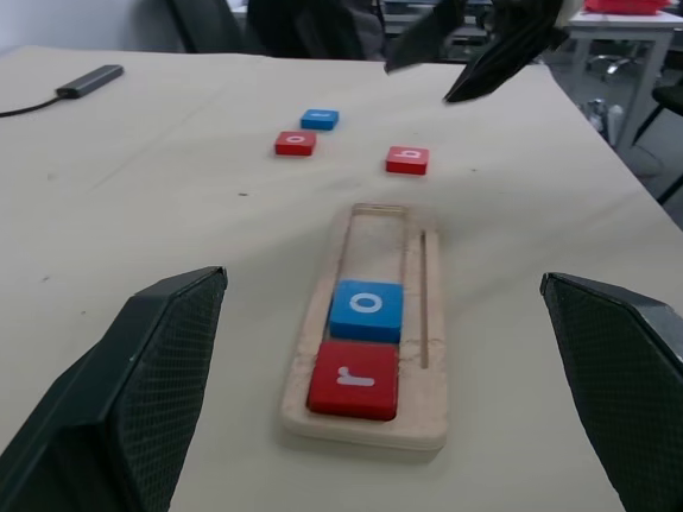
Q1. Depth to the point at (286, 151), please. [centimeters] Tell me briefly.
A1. The scene depth at the point at (286, 151) is 41 centimetres.

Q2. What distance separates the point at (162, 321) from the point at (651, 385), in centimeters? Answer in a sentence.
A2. Taking depth into account, the point at (162, 321) and the point at (651, 385) are 7 centimetres apart.

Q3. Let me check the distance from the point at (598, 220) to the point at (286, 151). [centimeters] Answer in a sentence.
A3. Measured point to point, the point at (598, 220) and the point at (286, 151) are 25 centimetres apart.

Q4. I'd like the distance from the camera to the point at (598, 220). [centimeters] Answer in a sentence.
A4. Along the camera's viewing axis, the point at (598, 220) is 32 centimetres out.

